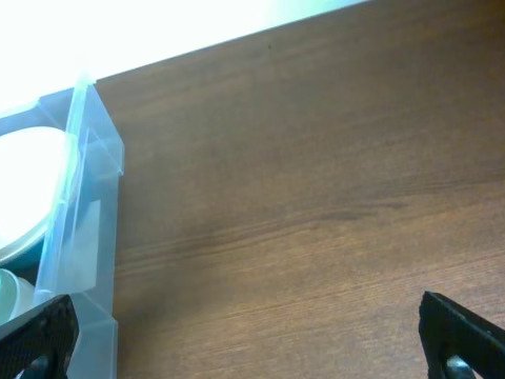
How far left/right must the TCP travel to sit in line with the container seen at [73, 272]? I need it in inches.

Left 5.9 inches.

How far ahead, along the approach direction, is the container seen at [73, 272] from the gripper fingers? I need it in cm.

About 17.3 centimetres.

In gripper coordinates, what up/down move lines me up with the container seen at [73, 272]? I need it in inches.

Down 4.9 inches.

